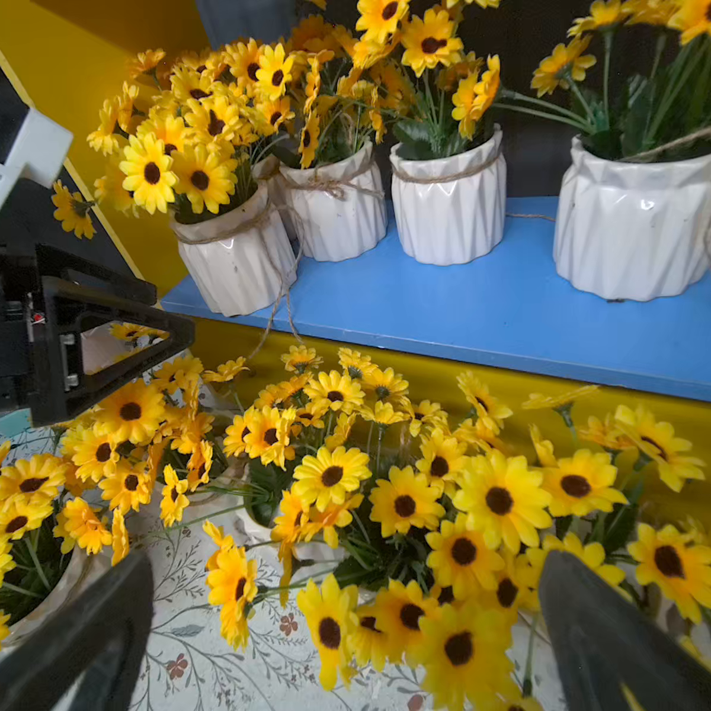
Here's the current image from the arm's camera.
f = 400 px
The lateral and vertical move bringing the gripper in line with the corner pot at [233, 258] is 9.9cm left and 0.5cm up.
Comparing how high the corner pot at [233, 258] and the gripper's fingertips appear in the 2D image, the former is higher.
